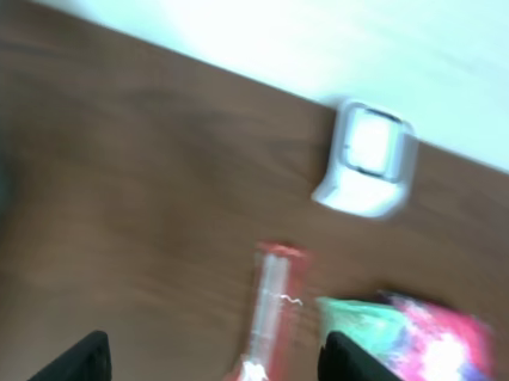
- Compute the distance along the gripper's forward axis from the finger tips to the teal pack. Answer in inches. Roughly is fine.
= 10
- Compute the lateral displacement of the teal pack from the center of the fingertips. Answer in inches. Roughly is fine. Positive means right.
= +7
